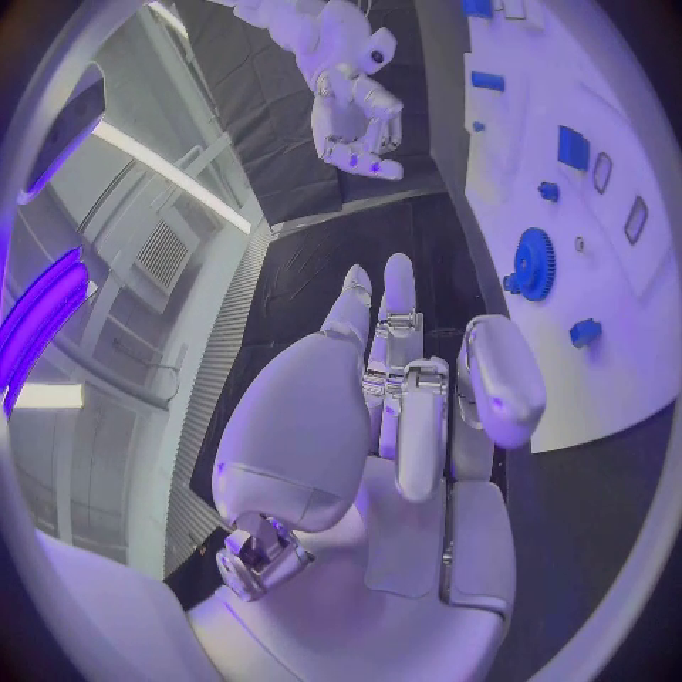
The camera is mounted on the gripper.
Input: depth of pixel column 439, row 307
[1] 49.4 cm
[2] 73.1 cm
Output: [2] 73.1 cm
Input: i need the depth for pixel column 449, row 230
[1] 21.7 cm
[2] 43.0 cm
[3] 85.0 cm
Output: [3] 85.0 cm
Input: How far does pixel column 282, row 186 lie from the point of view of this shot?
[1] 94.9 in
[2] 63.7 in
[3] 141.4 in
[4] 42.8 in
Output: [4] 42.8 in
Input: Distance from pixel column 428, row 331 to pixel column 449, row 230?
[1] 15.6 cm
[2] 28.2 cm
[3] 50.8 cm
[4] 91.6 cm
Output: [3] 50.8 cm
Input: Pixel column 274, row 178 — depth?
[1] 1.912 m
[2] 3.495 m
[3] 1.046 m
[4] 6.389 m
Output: [3] 1.046 m
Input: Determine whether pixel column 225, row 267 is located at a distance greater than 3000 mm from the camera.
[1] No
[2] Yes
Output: [1] No
